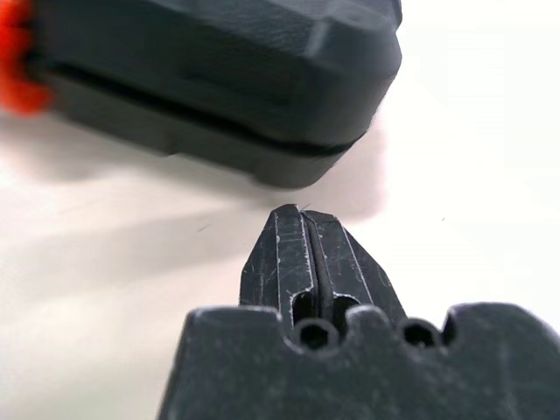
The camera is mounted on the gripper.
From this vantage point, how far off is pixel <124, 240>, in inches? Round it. 4 inches
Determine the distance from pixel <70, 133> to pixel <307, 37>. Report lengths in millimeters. 94 millimeters
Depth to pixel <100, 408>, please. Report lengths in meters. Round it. 0.09 meters
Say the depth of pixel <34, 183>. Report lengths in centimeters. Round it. 11 centimeters
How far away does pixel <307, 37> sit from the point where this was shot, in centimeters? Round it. 9 centimeters
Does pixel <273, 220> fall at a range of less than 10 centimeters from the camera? Yes
